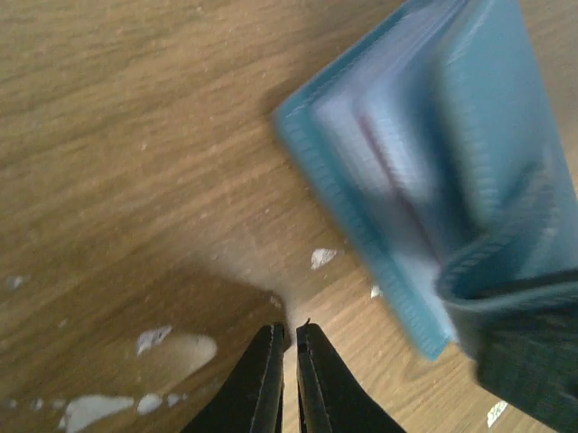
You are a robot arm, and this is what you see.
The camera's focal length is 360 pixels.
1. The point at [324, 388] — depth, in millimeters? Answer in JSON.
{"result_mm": 61}
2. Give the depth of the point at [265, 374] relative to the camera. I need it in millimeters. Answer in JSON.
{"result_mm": 70}
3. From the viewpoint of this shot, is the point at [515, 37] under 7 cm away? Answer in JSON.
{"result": false}
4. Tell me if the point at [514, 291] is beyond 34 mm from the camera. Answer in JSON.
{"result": true}
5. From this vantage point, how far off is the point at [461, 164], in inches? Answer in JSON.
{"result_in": 4.2}
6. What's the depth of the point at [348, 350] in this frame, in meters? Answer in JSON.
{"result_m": 0.113}
